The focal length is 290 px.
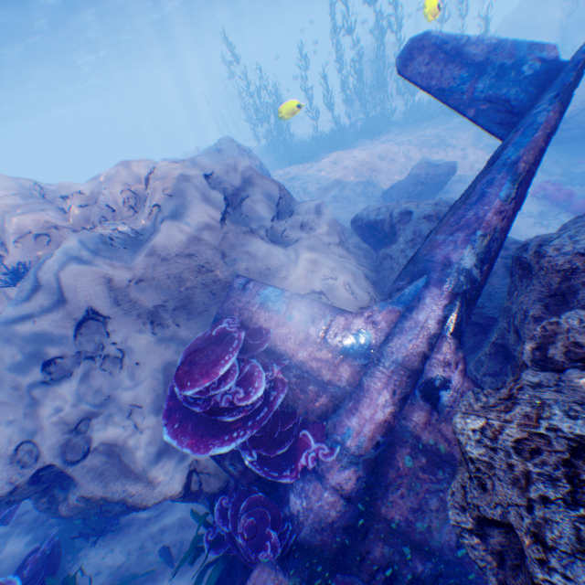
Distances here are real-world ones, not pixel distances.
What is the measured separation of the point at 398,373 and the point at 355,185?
11301 millimetres

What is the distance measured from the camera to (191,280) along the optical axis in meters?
5.29

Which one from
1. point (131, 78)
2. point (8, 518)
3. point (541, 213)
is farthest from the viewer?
point (131, 78)

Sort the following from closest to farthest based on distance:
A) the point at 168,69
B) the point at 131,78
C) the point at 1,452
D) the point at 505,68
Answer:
the point at 1,452 < the point at 505,68 < the point at 131,78 < the point at 168,69

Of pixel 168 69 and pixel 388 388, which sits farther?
pixel 168 69

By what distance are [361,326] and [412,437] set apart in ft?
4.65

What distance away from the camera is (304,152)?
21.3m

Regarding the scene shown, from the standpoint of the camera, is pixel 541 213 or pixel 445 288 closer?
pixel 445 288

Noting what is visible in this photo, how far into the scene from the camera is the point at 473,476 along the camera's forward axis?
212 centimetres

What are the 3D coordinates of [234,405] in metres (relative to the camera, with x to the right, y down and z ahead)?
(-0.70, 1.37, 3.55)

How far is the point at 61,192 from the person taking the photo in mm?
7230

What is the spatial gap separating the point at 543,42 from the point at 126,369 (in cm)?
3653

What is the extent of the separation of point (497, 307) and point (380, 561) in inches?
146

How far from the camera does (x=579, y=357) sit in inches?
88.3

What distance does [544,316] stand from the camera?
3.20 meters

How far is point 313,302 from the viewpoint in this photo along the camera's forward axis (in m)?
4.00

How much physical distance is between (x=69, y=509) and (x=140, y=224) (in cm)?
511

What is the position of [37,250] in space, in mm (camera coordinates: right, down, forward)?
(-5889, -959, 6742)

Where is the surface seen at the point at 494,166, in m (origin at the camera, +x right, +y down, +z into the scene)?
(2.63, -1.64, 3.81)

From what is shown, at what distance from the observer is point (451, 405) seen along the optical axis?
11.2ft

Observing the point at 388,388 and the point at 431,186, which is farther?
the point at 431,186

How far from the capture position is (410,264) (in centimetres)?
401

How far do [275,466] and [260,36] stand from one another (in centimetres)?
7171
